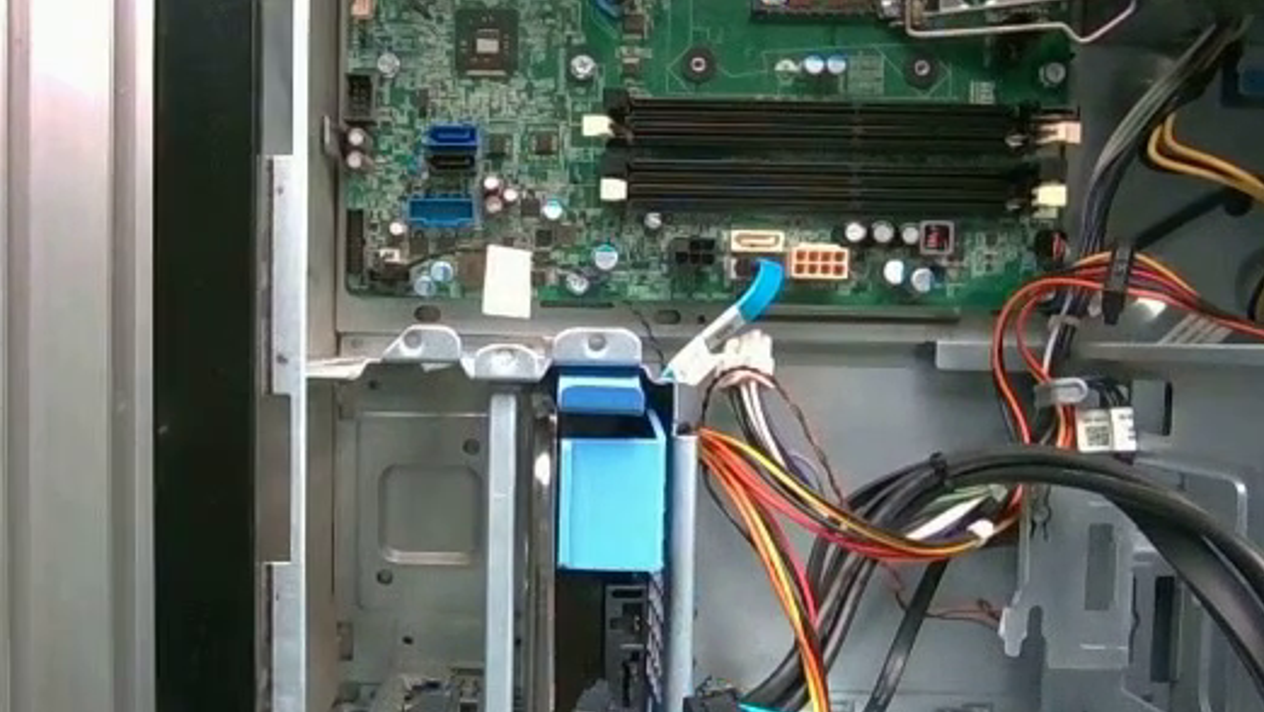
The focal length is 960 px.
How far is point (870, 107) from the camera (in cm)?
31.8
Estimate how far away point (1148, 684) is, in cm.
33.5
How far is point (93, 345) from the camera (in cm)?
35.2
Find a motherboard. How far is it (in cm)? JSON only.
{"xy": [635, 66], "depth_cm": 32.3}
